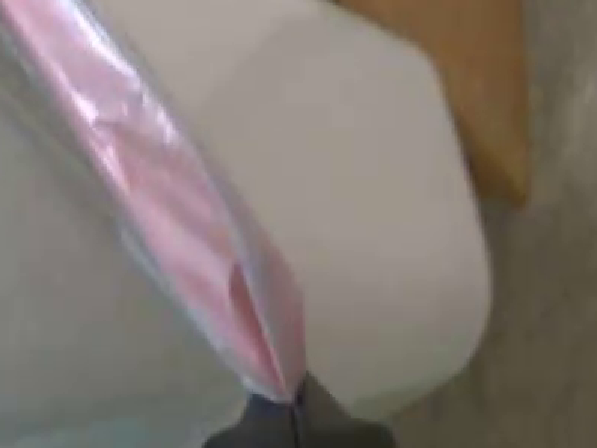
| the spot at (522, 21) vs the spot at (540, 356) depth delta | 8.8 cm |
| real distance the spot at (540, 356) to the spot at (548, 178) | 9.0 cm |
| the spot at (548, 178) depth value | 49.2 cm |
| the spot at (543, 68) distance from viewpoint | 52.0 cm |
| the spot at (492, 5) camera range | 51.2 cm |
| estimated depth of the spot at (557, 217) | 47.7 cm |
